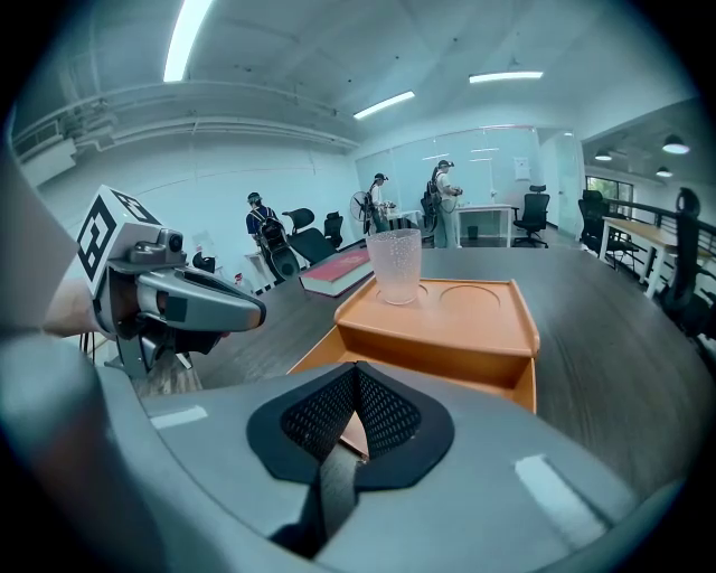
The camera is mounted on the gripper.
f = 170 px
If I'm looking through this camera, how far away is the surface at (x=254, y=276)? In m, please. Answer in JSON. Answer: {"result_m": 2.48}
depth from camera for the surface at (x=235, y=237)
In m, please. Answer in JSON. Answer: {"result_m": 2.19}
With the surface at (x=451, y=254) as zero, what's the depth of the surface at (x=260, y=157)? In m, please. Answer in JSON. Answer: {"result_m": 1.72}
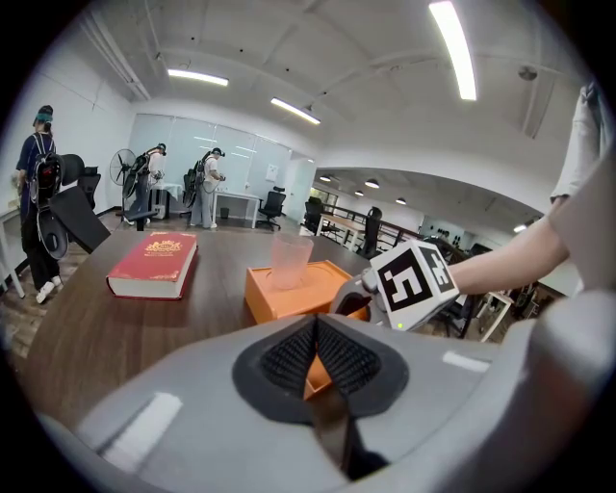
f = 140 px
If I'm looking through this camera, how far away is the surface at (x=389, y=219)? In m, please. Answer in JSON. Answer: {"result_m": 4.12}
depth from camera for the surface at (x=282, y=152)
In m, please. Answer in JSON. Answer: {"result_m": 3.50}
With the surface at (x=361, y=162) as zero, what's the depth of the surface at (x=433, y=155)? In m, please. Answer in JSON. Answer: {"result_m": -1.22}
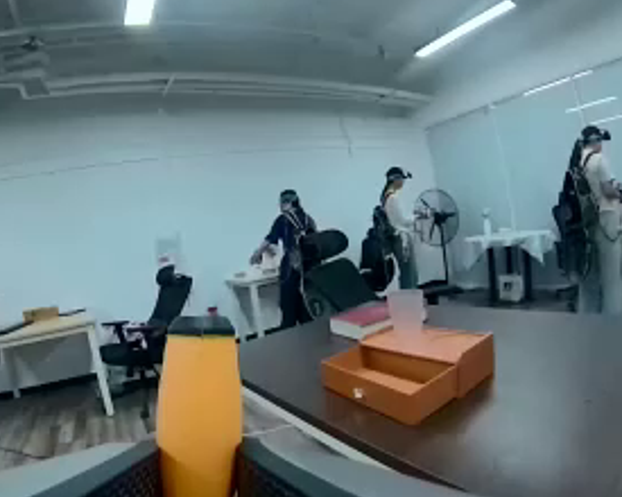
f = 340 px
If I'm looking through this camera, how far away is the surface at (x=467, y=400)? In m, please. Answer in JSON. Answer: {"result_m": 0.56}
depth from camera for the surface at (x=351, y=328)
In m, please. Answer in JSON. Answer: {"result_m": 0.97}
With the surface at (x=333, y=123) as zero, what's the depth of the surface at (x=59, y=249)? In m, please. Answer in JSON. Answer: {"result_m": -1.80}
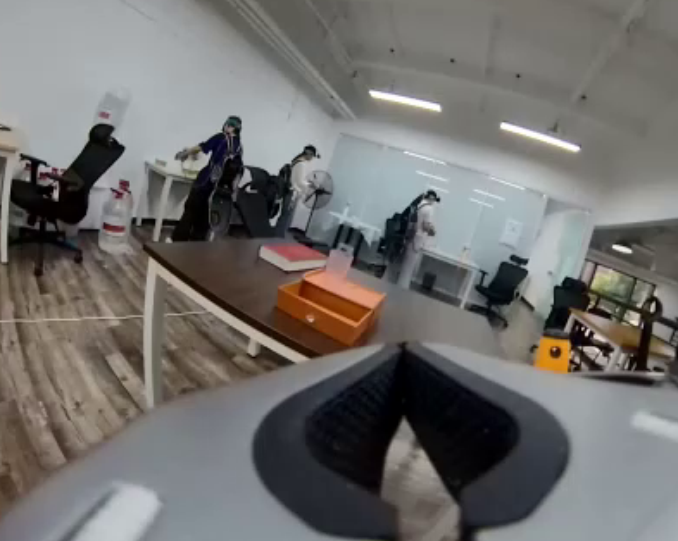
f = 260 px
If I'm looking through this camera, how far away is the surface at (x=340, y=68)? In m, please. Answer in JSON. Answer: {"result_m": 3.69}
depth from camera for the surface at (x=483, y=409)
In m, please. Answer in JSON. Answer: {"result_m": 0.07}
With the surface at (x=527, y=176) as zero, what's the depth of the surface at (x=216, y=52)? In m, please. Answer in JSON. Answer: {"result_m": -1.00}
